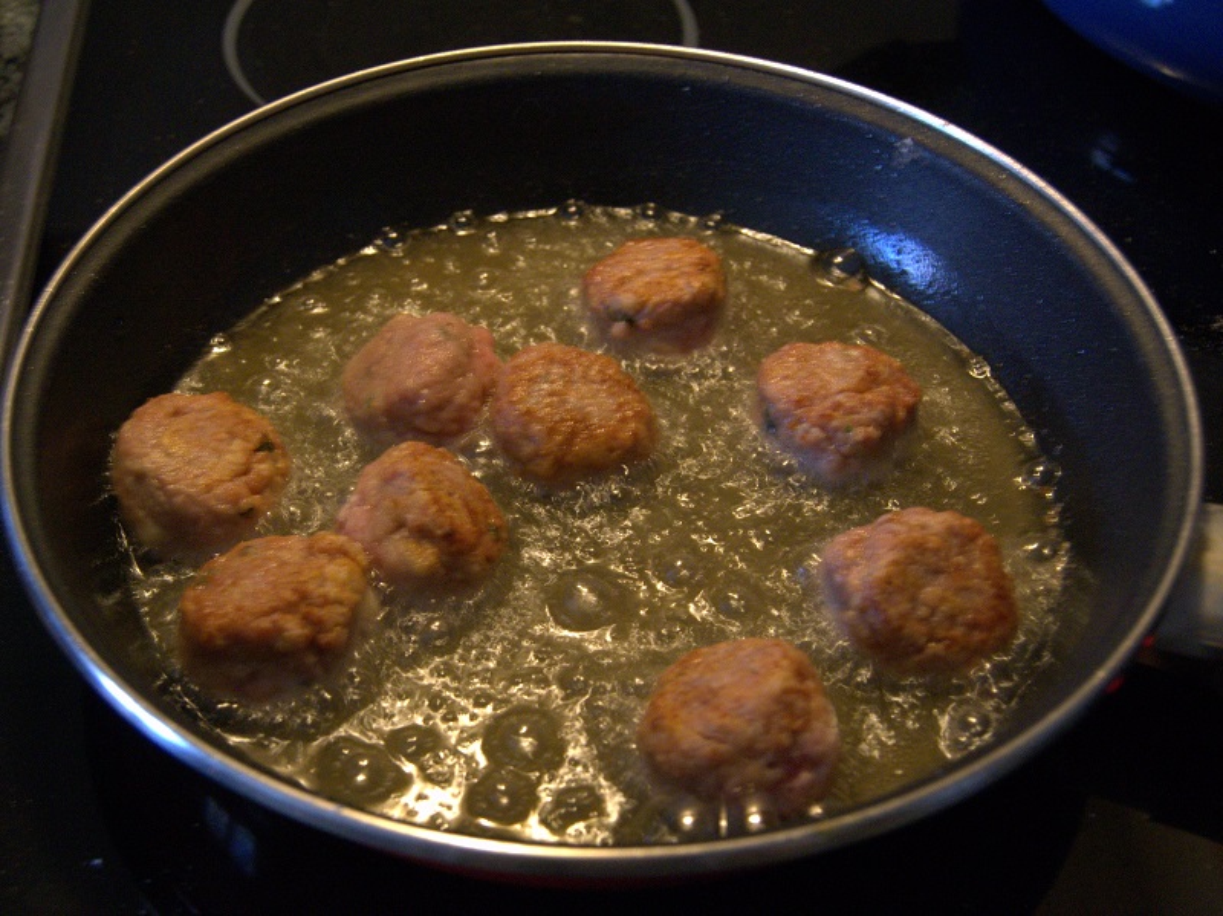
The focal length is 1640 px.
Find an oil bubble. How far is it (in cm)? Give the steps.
Pixel: (358, 771)
Edges: (315, 759), (407, 786)
Apparent span = √((407 − 315)² + (786 − 759)²) = 96 px
Physical span ≈ 2.1 cm
Depth = focal length × physical span ÷ apparent span = 1640 × 2.1 ÷ 96 = 35.9 cm
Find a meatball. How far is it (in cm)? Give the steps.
Pixel: (743, 725)
Edges: (647, 705), (840, 745)
Apparent span = √((840 − 647)² + (745 − 705)²) = 197 px
Physical span ≈ 4.2 cm
Depth = focal length × physical span ÷ apparent span = 1640 × 4.2 ÷ 197 = 35.0 cm
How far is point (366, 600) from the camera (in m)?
0.376
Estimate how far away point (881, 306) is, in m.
0.465
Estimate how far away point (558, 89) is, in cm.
46.9
